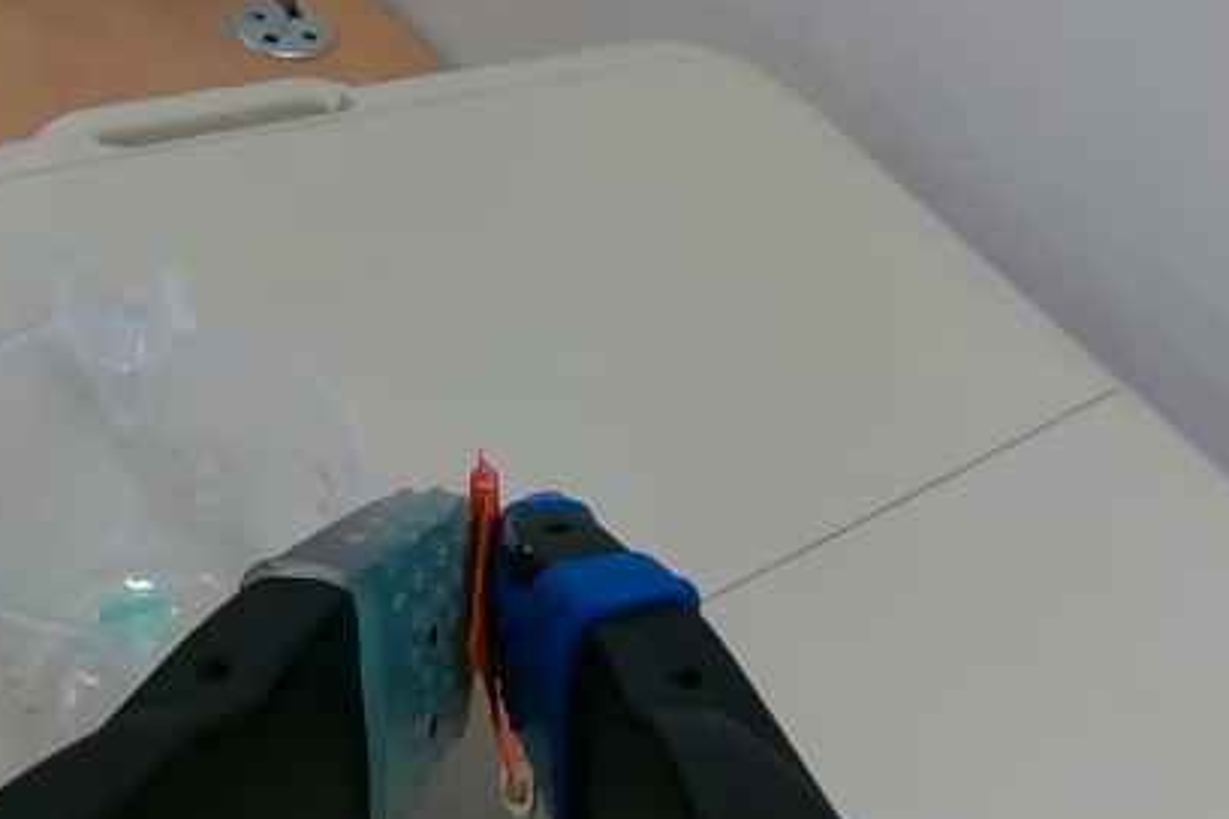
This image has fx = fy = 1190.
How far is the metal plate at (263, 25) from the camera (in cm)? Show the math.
Actual size: about 7.5 cm
Opposite edges: (232, 18), (332, 43)
Size in pixels = sqrt((332 - 232)^2 + (43 - 18)^2) = 103 px
Depth = focal length * actual size / size in pixels = 1190 * 7.5 / 103 = 86.7 cm
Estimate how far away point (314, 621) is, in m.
0.095
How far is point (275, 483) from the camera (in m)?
0.357
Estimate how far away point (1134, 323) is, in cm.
56.9
